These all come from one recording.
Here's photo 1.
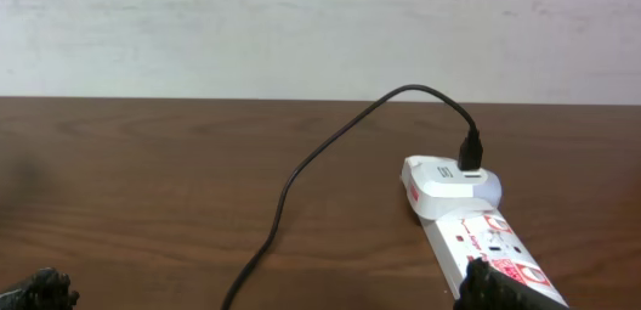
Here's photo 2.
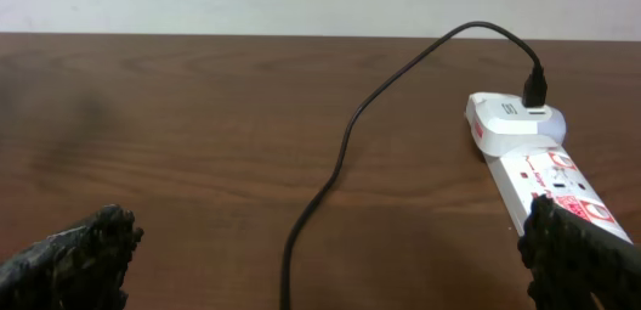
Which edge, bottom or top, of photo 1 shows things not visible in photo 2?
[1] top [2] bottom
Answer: [1] top
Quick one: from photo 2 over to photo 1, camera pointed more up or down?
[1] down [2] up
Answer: [2] up
